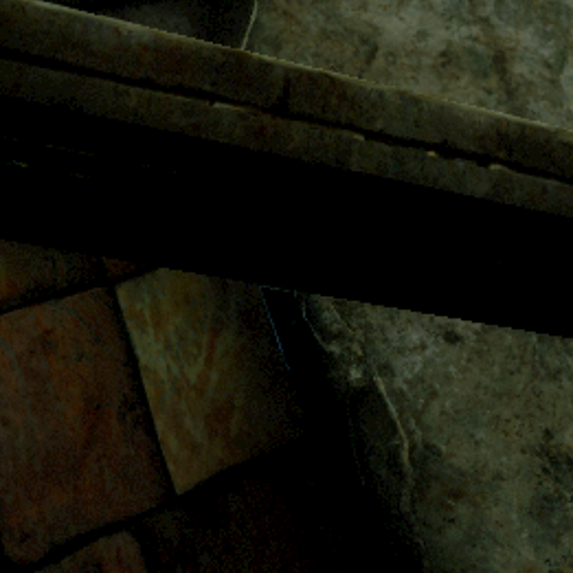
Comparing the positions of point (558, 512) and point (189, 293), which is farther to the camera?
point (189, 293)

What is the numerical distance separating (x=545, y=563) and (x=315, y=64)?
107 inches

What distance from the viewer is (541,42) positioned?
400 centimetres

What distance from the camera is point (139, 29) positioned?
119 centimetres

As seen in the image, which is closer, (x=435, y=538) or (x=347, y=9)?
(x=435, y=538)

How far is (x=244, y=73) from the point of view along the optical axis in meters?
1.22

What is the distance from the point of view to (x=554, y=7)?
163 inches

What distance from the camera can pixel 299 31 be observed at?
381 cm

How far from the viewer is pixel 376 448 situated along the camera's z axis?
361 cm

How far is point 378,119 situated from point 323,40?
2768 millimetres

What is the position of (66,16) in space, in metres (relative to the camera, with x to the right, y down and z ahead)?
(-0.38, -0.47, 1.15)

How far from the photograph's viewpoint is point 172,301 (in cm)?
402

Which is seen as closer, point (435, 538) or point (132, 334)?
point (435, 538)

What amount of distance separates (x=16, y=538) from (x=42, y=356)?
2.73 ft

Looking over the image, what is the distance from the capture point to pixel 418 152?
1.27 m

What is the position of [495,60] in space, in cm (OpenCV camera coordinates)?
(120, -130, 384)

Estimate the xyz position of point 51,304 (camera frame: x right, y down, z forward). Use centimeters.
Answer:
(-125, 6, 387)

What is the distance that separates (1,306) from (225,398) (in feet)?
4.19

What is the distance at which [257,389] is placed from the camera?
4060 millimetres

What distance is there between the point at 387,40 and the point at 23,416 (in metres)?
2.77

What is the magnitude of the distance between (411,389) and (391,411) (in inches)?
5.8
